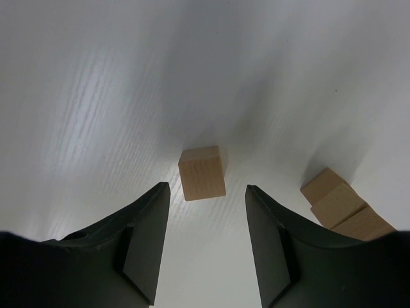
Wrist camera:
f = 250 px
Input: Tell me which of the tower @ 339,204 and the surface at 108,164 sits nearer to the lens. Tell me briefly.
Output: It looks like the tower @ 339,204 is nearer.
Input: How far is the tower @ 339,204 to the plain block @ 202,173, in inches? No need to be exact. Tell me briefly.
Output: approx 4 inches
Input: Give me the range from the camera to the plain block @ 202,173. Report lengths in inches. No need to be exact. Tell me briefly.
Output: 7 inches, roughly.
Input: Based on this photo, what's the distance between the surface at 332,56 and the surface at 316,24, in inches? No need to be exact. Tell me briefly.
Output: Estimated: 1 inch.
